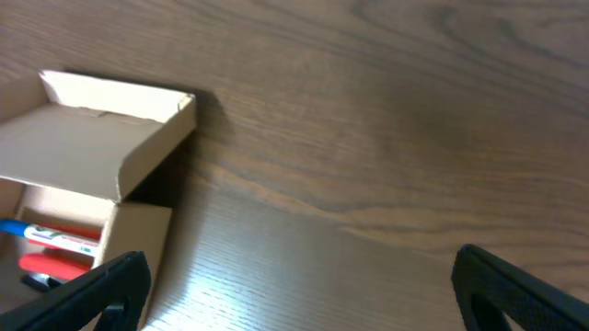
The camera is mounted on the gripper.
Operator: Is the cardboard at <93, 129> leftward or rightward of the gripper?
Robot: Left.
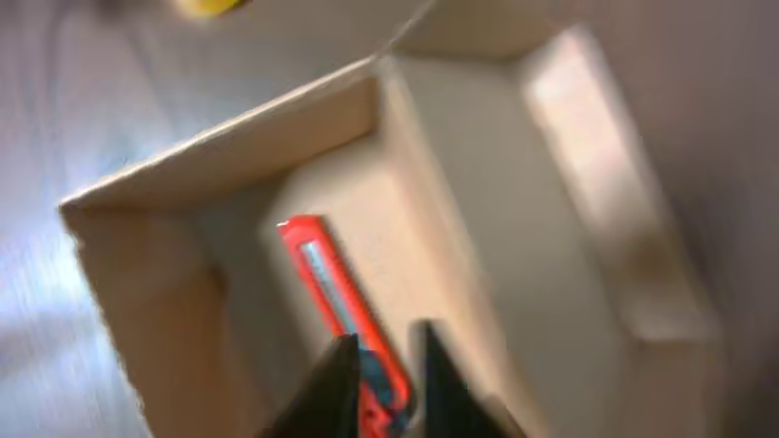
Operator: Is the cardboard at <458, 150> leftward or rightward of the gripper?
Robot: Right.
